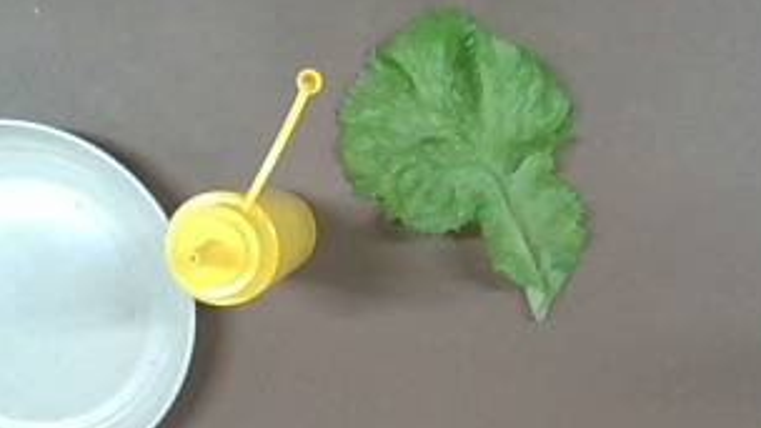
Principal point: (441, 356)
1. Assuming the axes x right, y up, z backward, what is the location of the leaf in cm relative to the camera?
(0.7, 12.8, -51.1)
2. Taking the camera as the origin, where is the yellow squeeze bottle? Express it as x, y, z in cm along x right, y up, z backward.
(-8.6, 4.5, -39.5)
